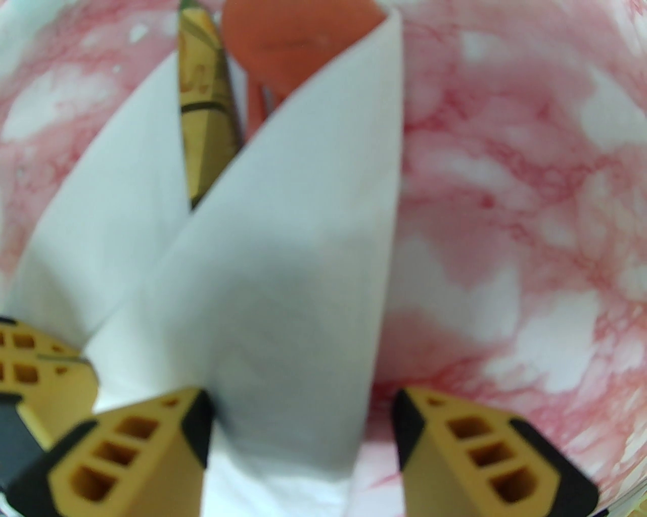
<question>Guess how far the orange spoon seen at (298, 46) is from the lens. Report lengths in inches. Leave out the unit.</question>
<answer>2.8</answer>
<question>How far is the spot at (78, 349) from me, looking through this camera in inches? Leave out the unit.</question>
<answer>3.8</answer>
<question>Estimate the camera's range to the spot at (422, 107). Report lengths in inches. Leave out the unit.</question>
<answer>3.0</answer>
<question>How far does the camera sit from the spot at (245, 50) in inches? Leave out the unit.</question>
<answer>2.9</answer>
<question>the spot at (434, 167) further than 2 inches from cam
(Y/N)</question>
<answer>Y</answer>
